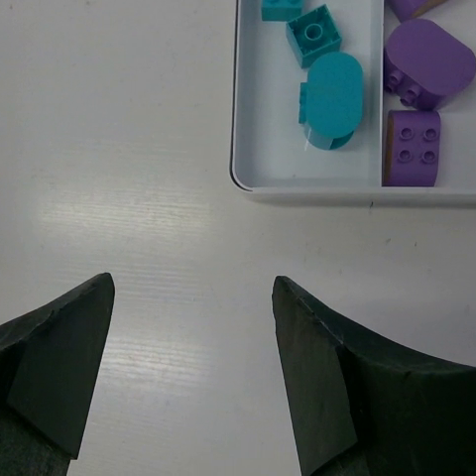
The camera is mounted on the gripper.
From the viewpoint of someone standing in front of the camera but facing away from the lens, on which side, left or right, does the purple brick at pixel [413, 149] sit relative to the small square brick at pixel [313, 35]?
=> Right
Trimming the picture strip by strip from its bottom, does the purple brick at pixel [413, 149] survive longer than the small square brick at pixel [313, 35]?
=> No
Of the two upright gridlines in a rule-of-thirds overlay, which one, left or right, is closer to the small square brick at pixel [313, 35]?
=> Right
